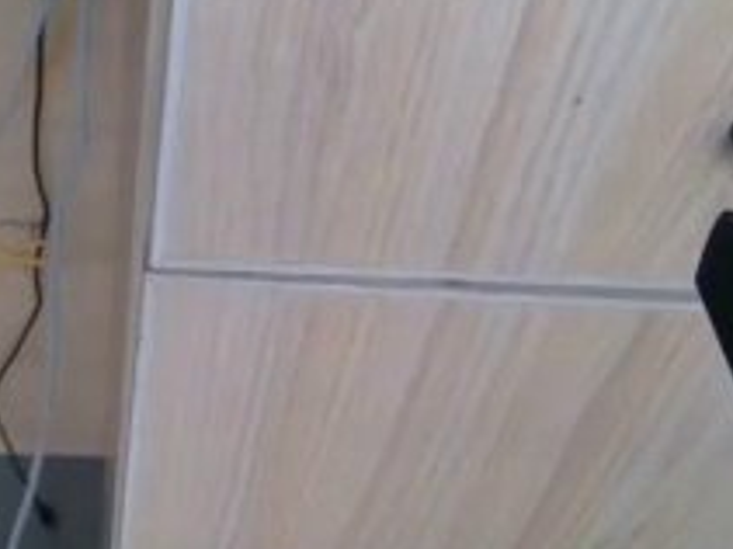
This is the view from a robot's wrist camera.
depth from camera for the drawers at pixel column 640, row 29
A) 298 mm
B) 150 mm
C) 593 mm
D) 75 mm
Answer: A)
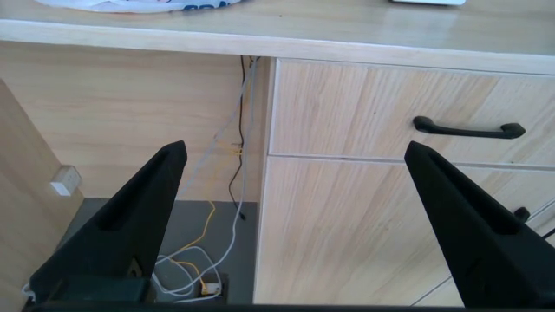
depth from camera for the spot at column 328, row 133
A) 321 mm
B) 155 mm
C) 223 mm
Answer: A)
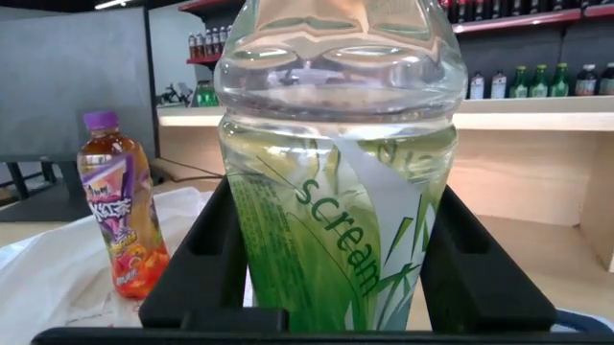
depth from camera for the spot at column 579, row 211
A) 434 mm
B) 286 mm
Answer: A)
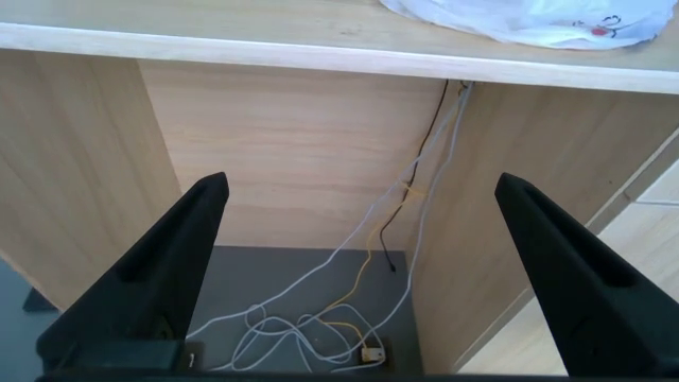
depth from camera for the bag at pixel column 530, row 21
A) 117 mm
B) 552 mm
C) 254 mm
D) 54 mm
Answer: C)
